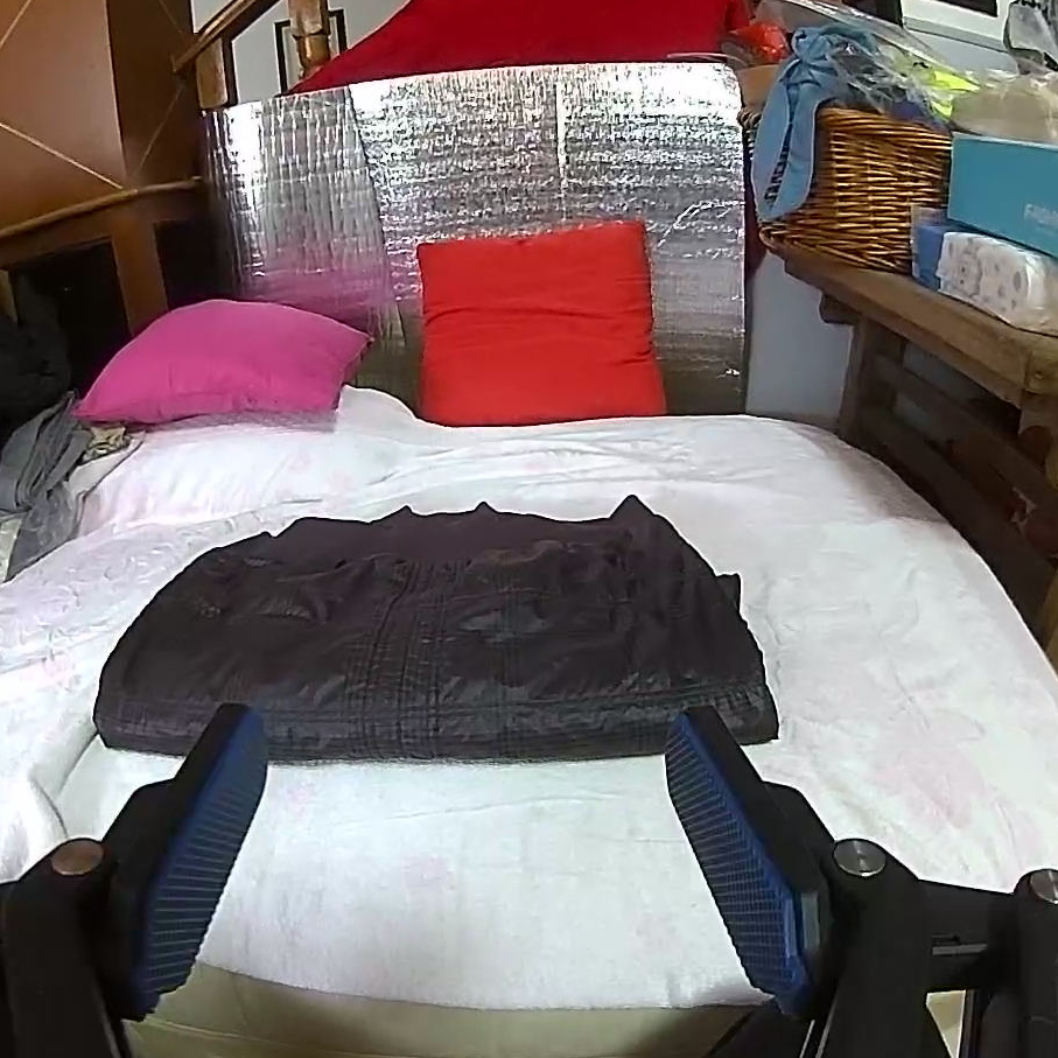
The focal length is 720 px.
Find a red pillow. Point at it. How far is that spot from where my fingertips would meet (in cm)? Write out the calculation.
Where the fingertips would meet: pixel (463, 718), depth ~ 12.9 cm
Red pillow: pixel (540, 327), depth ~ 113.1 cm
Ahead = object depth - fingertip depth = 113.1 - 12.9 = 100.2 cm
Right of the fingertips ~ 13.3 cm
Down from the fingertips ~ -34.7 cm
Straight-line distance = sqrt(ahead**2 + right**2 + down**2) = sqrt(100.2**2 + 13.3**2 + (-34.7)**2) = 106.9 cm
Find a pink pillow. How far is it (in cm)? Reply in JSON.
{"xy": [203, 358], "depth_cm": 93.6}
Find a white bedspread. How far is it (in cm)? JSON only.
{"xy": [929, 731], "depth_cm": 44.6}
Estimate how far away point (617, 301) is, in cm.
111.0
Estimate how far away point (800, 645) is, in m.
0.558
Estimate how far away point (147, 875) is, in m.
0.075
